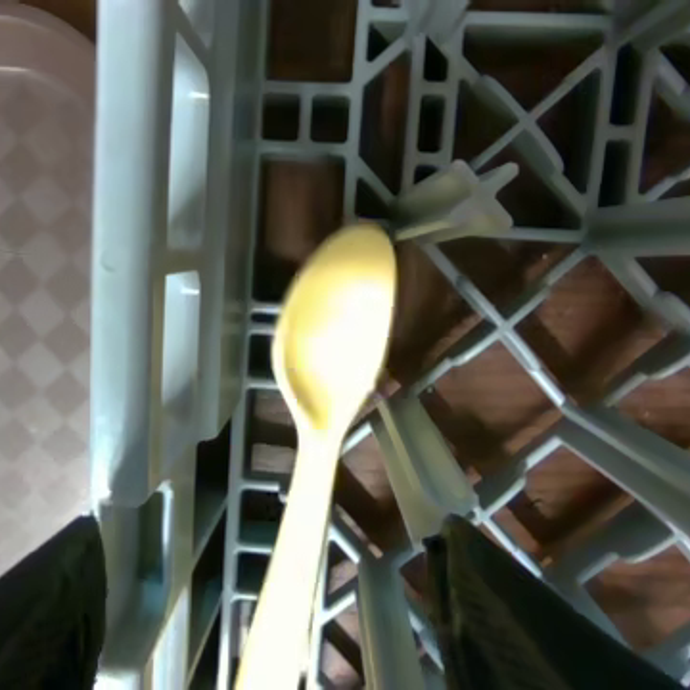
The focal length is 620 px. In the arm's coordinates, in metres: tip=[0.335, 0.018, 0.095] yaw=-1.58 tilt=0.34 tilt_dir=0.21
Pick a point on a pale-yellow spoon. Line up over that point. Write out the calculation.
Pale-yellow spoon: at (326, 374)
Going straight down, the gripper lands at: (286, 423)
Error right in the image ≈ 0.011 m
Error up in the image ≈ 0.021 m
Image right, in the arm's axes = (cos(yaw), sin(yaw)) = (cos(-1.58), sin(-1.58)) = (-0.009, -1.000)
Image up, in the arm's axes = (-sin(yaw), cos(yaw)) = (1.000, -0.009)
Move = error right * image right + error up * image up = 0.011 * (-0.009, -1.000) + 0.021 * (1.000, -0.009) = (0.021, -0.011) m
Target = tip + move = (0.335, 0.018) + (0.021, -0.011) = (0.356, 0.007) m
Distance to move = sqrt(0.021^2 + (-0.011)^2) = 0.024 m
Already lined up (within 0.02 m)? 0.024 >= 0.02, so no
